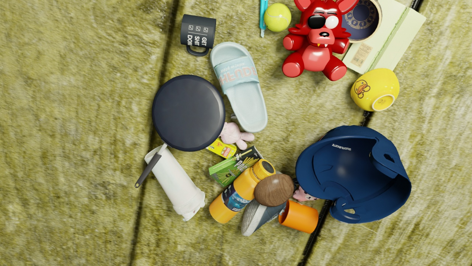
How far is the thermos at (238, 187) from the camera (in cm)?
98.0
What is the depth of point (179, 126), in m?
0.877
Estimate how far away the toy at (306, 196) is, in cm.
101.2
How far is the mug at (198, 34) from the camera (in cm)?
83.3
